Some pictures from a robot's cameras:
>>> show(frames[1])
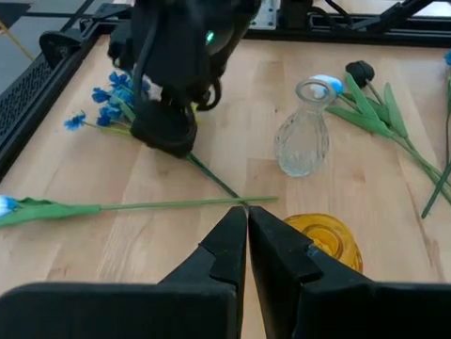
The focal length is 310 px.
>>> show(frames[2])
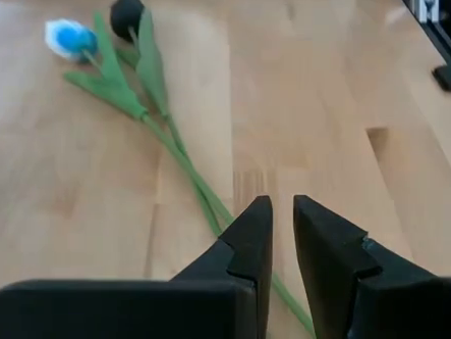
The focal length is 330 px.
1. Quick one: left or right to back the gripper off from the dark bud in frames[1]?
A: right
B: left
B: left
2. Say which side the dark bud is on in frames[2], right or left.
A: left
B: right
A: left
